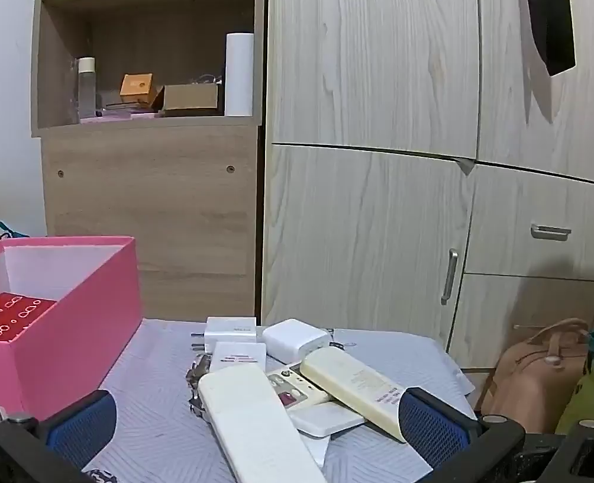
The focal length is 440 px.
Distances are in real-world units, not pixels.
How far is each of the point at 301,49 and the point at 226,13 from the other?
418 millimetres

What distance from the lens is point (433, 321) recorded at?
0.846 m

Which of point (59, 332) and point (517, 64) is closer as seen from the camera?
point (59, 332)

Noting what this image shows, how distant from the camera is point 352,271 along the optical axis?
819 mm

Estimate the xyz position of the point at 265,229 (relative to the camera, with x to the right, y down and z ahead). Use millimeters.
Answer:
(-57, -21, 802)

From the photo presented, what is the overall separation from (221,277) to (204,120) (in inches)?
11.89

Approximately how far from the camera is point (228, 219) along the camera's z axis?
822mm

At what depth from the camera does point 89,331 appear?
362mm

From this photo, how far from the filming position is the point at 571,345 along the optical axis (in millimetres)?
764

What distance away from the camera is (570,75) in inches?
28.91

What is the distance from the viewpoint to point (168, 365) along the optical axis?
0.433 metres

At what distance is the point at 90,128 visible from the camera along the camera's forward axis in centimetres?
78.3

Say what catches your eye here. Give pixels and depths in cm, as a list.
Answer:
- cream remote (351,380): 37.1 cm
- long white remote control (268,440): 27.3 cm

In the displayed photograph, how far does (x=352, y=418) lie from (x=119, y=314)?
10.49 inches

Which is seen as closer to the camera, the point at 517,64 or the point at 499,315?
the point at 517,64

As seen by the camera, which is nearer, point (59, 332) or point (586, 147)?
point (59, 332)

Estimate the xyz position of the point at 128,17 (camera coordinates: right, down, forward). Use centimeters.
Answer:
(-42.5, -60.5, 100.1)

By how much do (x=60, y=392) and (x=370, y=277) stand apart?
61.9 cm
